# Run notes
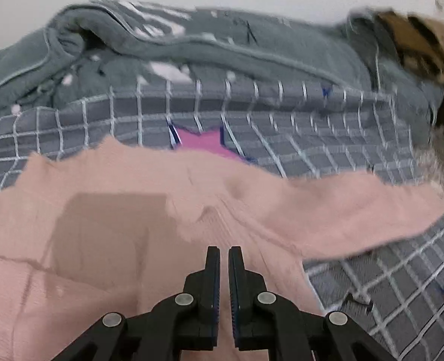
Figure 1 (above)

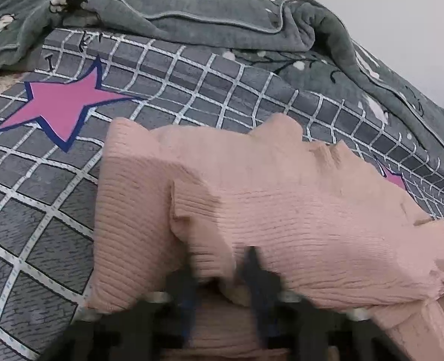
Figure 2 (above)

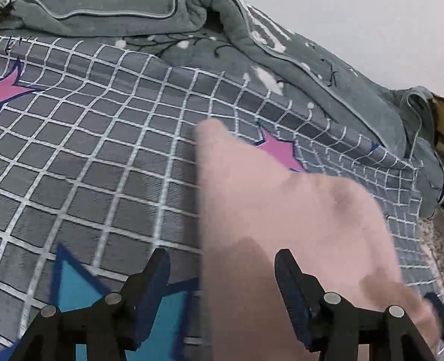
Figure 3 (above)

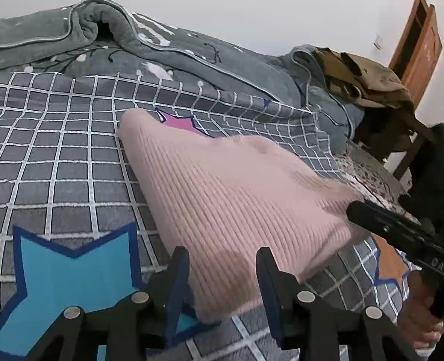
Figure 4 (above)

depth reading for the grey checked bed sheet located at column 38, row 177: 19 centimetres
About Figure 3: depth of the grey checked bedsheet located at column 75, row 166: 20 centimetres
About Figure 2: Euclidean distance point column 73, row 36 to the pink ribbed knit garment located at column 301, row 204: 36 centimetres
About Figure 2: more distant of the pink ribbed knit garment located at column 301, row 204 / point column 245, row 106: point column 245, row 106
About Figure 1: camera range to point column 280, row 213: 23 centimetres
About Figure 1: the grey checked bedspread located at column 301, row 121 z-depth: 39 centimetres
